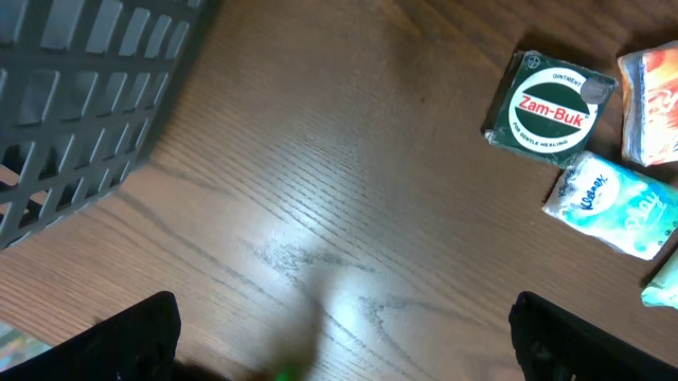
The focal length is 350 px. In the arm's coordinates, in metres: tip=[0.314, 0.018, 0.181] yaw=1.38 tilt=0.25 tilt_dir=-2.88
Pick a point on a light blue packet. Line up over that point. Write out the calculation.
Light blue packet: at (612, 202)
Where the gripper would land: (365, 178)
Offset right in the image ~ 0.171 m
Offset up in the image ~ -0.005 m
Image right, in the arm's axes = (cos(yaw), sin(yaw)) = (cos(1.38), sin(1.38)) = (0.190, 0.982)
Image up, in the arm's axes = (-sin(yaw), cos(yaw)) = (-0.982, 0.190)
Move = offset right * image right + offset up * image up = 0.171 * (0.190, 0.982) + (-0.005) * (-0.982, 0.190) = (0.037, 0.167) m
Target = tip + move = (0.314, 0.018) + (0.037, 0.167) = (0.351, 0.185) m
Distance to move = sqrt(0.037**2 + 0.167**2) = 0.171 m
Lined up before moving (within 0.02 m)? 0.171 >= 0.02, so no
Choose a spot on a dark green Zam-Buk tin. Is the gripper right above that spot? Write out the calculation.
Dark green Zam-Buk tin: at (554, 94)
Where the gripper would land: (365, 178)
Offset right in the image ~ 0.125 m
Offset up in the image ~ 0.066 m
Image right, in the arm's axes = (cos(yaw), sin(yaw)) = (cos(1.38), sin(1.38)) = (0.190, 0.982)
Image up, in the arm's axes = (-sin(yaw), cos(yaw)) = (-0.982, 0.190)
Move = offset right * image right + offset up * image up = 0.125 * (0.190, 0.982) + 0.066 * (-0.982, 0.190) = (-0.041, 0.135) m
Target = tip + move = (0.314, 0.018) + (-0.041, 0.135) = (0.273, 0.153) m
Distance to move = sqrt((-0.041)**2 + 0.135**2) = 0.141 m
Lined up (within 0.02 m)? 0.141 >= 0.02, so no
